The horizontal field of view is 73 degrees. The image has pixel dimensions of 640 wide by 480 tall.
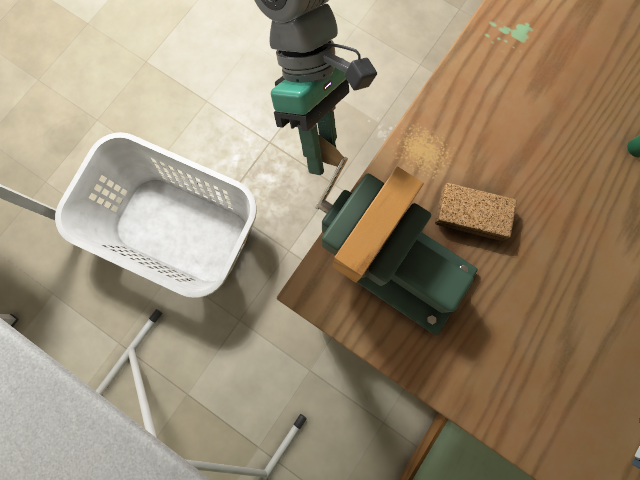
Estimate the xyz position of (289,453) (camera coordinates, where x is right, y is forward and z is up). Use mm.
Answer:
(-103, 1472, -722)

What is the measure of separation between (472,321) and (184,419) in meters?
1.193

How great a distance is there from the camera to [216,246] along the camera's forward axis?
5.257ft

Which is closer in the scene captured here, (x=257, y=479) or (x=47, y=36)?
(x=257, y=479)

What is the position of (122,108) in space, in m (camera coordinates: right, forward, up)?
(-0.776, 1.710, 0.517)

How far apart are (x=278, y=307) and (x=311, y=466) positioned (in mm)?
542

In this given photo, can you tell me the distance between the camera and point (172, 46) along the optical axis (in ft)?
5.778

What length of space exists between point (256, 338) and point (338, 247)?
107.8 centimetres

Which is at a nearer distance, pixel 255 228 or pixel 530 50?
pixel 530 50

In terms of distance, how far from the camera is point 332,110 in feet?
1.890

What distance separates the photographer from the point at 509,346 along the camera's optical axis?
649 mm

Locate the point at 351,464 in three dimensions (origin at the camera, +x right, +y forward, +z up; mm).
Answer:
(106, 1465, -755)

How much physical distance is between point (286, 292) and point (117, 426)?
0.327 metres

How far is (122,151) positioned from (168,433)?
969 mm

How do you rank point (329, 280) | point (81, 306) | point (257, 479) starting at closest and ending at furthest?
point (329, 280) < point (257, 479) < point (81, 306)

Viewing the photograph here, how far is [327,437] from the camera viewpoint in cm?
148.1

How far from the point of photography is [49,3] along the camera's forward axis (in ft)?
5.903

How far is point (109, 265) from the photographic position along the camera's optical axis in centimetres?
159.3

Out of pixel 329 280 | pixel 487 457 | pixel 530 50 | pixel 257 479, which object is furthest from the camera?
pixel 257 479

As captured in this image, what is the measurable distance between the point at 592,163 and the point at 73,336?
1.630 meters

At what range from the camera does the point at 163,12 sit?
1791mm

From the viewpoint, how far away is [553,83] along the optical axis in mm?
730
